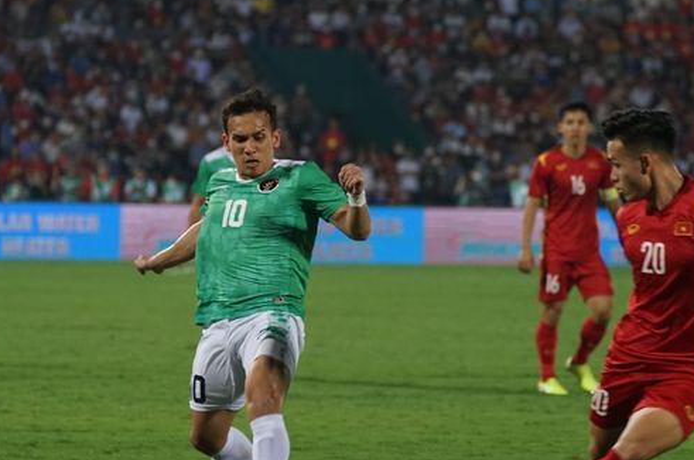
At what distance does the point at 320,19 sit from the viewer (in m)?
77.5

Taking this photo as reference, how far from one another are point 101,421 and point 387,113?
171 ft

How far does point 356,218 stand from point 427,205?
53.2 meters

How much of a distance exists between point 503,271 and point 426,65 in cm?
1717

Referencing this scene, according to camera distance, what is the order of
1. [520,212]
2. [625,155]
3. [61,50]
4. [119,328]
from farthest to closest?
1. [61,50]
2. [520,212]
3. [119,328]
4. [625,155]

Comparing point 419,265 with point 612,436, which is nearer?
point 612,436

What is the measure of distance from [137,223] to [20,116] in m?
8.79

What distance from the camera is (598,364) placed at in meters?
31.7

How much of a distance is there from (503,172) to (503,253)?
20.1ft

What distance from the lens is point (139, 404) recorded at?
2493 centimetres

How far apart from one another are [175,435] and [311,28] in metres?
55.5

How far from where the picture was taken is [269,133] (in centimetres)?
1506

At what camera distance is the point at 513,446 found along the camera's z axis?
21.2 m

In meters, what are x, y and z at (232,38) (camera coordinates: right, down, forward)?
(-2.52, -4.22, 75.33)

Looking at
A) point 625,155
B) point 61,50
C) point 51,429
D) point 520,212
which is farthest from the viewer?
point 61,50

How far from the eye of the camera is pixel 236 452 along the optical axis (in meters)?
15.6

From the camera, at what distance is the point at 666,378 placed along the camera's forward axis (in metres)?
13.5

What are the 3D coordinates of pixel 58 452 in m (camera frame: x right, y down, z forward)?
(-1.70, 1.31, 20.14)

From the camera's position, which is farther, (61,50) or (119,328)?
(61,50)

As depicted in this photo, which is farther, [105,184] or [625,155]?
[105,184]

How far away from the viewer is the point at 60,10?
74.2 metres

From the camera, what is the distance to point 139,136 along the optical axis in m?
69.9

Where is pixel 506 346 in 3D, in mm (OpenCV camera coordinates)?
(1629, 1189, 34814)
